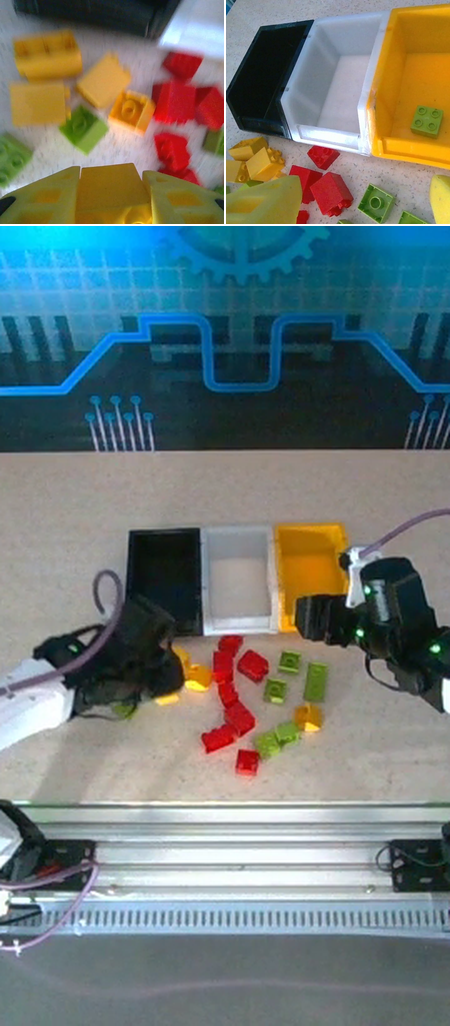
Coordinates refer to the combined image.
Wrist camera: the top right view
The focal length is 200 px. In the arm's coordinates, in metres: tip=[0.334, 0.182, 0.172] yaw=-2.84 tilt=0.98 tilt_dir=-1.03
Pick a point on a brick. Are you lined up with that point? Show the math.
Brick: at (426, 121)
Going straight down, the gripper lands at: (411, 202)
Offset right in the picture ≈ 0.031 m
Offset up in the picture ≈ 0.087 m
Picture right, in the arm's axes = (cos(yaw), sin(yaw)) = (cos(-2.84), sin(-2.84)) = (-0.955, -0.297)
Picture up, in the arm's axes = (-sin(yaw), cos(yaw)) = (0.297, -0.955)
Move = offset right × picture right + offset up × picture up = 0.031 × (-0.955, -0.297) + 0.087 × (0.297, -0.955) = (-0.004, -0.092) m
New position = tip + move = (0.334, 0.182) + (-0.004, -0.092) = (0.330, 0.090) m
Length of the move = √((-0.004)² + (-0.092)²) = 0.092 m
Lined up (within 0.02 m)? 0.092 ≥ 0.02, so no
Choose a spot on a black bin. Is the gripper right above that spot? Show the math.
Black bin: at (264, 74)
Going straight down, the gripper lands at: (411, 202)
Offset right in the picture ≈ -0.231 m
Offset up in the picture ≈ 0.215 m
Picture right, in the arm's axes = (cos(yaw), sin(yaw)) = (cos(-2.84), sin(-2.84)) = (-0.955, -0.297)
Picture up, in the arm's axes = (-sin(yaw), cos(yaw)) = (0.297, -0.955)
Move = offset right × picture right + offset up × picture up = -0.231 × (-0.955, -0.297) + 0.215 × (0.297, -0.955) = (0.284, -0.137) m
New position = tip + move = (0.334, 0.182) + (0.284, -0.137) = (0.618, 0.045) m
Length of the move = √(0.284² + (-0.137)²) = 0.315 m
Lined up (within 0.02 m)? 0.315 ≥ 0.02, so no
